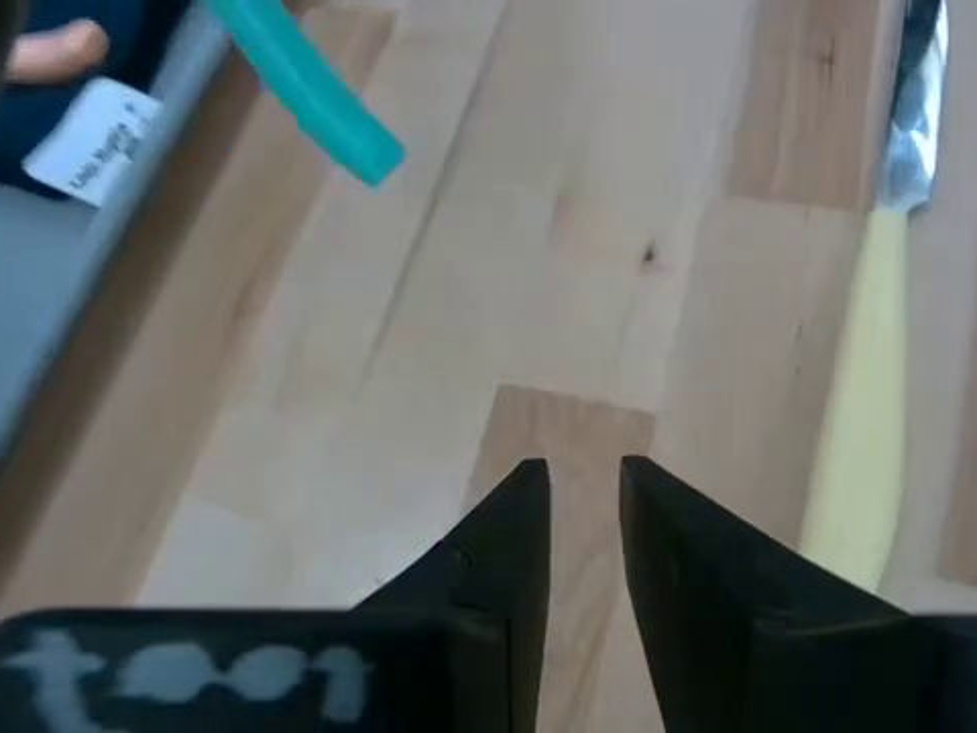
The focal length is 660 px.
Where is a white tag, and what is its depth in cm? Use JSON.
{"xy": [84, 153], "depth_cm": 24.3}
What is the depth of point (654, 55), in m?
0.233
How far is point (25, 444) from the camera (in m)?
0.217
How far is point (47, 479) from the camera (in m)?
0.211
